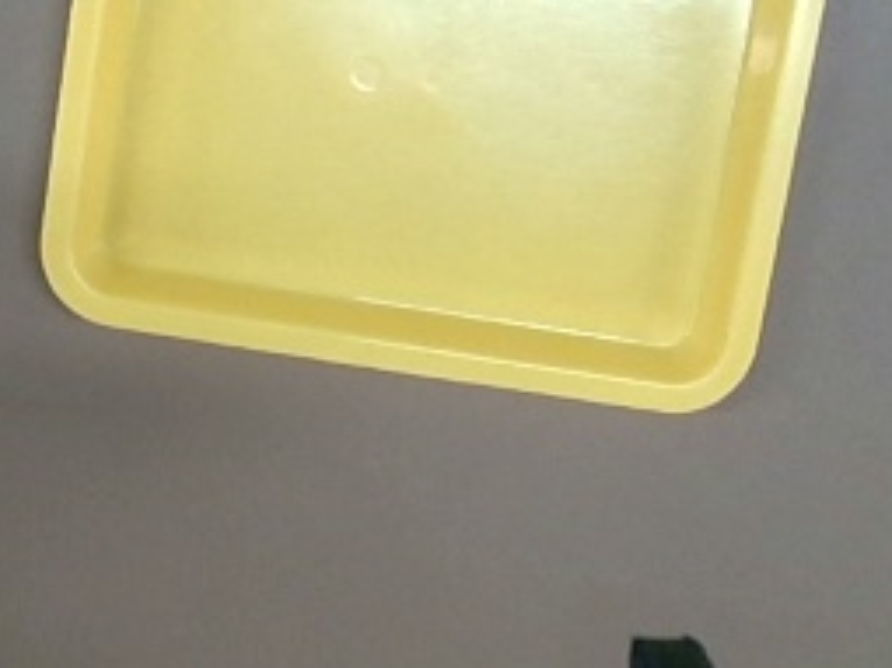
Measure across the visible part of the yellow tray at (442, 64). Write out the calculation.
Actual size ~ 33.3 cm
Edges: (70, 23), (796, 137)
Apparent size = sqrt((796 - 70)**2 + (137 - 23)**2) = 735 px
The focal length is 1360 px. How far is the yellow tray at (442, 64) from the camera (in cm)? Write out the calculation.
Distance from the camera = focal length * actual size / apparent size = 1360 * 33.3 / 735 = 61.6 cm
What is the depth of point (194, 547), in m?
0.664
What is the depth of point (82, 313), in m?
0.623
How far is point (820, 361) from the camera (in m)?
0.646
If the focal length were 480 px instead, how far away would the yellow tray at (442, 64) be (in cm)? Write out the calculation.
Distance from the camera = focal length * actual size / apparent size = 480 * 33.3 / 735 = 21.7 cm
